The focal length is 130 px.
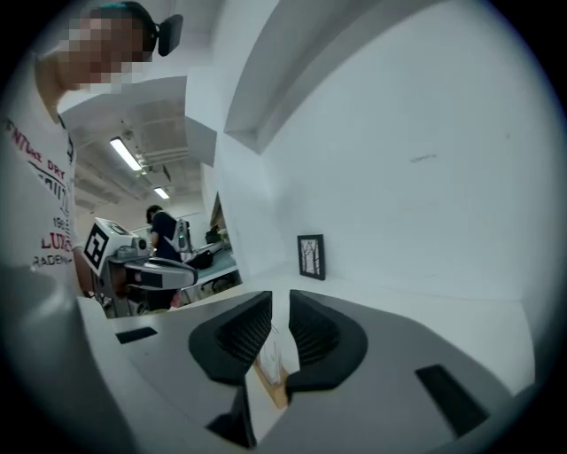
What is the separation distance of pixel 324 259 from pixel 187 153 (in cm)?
318.0

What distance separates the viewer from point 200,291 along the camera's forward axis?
2042mm

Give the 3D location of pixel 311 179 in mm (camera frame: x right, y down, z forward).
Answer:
(93, -144, 404)

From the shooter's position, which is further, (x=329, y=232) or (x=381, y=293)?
(x=329, y=232)

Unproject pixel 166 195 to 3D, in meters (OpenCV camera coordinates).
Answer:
(-4.057, -1.056, 3.854)

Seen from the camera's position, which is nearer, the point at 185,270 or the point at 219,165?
the point at 185,270

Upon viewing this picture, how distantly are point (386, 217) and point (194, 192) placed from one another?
5.696 metres

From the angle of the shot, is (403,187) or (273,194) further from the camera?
(273,194)

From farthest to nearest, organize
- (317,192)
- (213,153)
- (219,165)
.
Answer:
(213,153) → (219,165) → (317,192)

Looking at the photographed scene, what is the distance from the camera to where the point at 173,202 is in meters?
4.177

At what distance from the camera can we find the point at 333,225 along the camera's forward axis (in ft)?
1.237

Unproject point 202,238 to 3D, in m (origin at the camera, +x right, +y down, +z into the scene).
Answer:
(-2.931, 0.472, 4.550)

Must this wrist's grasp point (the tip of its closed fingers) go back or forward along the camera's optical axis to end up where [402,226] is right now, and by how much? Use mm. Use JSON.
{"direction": "forward", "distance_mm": 114}

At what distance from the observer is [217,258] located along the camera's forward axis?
1.207 meters

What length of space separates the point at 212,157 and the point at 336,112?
2.569 ft

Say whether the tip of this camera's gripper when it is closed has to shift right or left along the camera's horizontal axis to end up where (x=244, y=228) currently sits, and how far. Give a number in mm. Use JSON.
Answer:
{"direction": "left", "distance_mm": 158}

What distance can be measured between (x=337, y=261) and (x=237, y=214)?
0.436m

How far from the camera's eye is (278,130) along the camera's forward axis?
464 mm

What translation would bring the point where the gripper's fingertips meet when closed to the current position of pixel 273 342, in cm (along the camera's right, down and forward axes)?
(-1.1, 19.9, 12.8)

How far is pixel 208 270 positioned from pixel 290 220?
790 mm

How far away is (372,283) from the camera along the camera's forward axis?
0.987ft

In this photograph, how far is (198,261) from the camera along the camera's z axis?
3.066ft

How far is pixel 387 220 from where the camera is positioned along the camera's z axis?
246 mm

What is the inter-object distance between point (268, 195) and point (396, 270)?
0.567 m

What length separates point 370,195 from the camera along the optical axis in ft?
0.874

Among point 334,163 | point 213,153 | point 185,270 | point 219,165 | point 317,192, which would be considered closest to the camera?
point 185,270

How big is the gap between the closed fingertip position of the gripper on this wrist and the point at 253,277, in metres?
0.518
